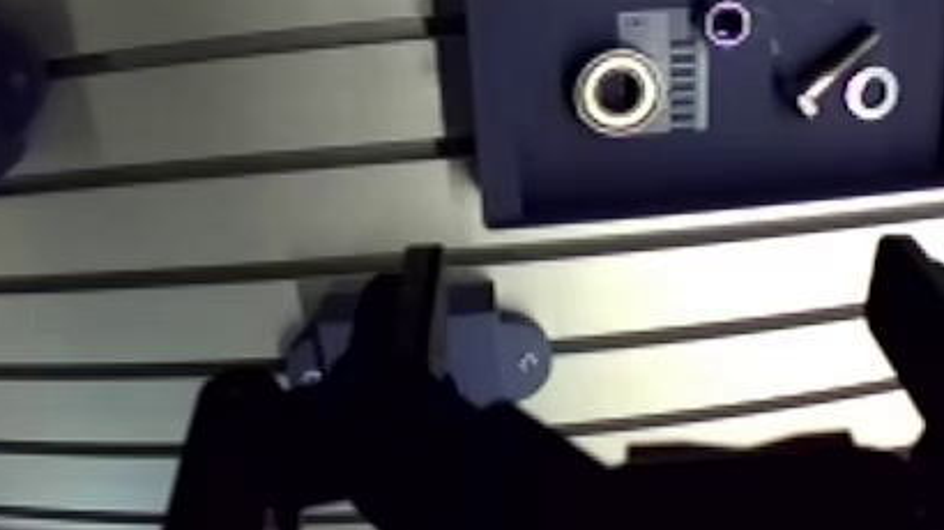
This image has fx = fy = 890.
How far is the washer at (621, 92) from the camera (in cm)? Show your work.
True size ≈ 3.4 cm
Opposite edges: (574, 92), (661, 92)
Size in pixels = 661 - 574 = 87 px
Depth = focal length · true size / size in pixels = 890 · 3.4 / 87 = 34.8 cm
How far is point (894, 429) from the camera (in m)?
0.430
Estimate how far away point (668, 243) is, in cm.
38.2
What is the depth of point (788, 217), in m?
0.383
